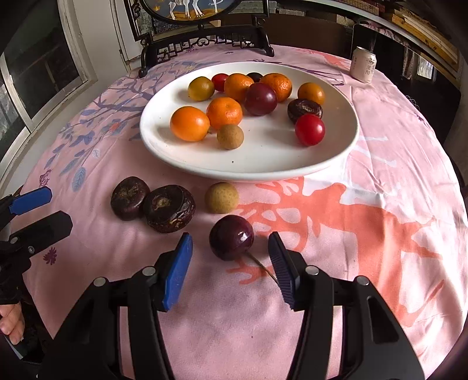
**Compared with the red tomato at [309, 126], which side is the small brown fruit at [230, 136] on in the image, left or right?**
left

**If the fingers spread to 1.1 centimetres, is the small brown fruit at [230, 136] narrow enough for them?**
no

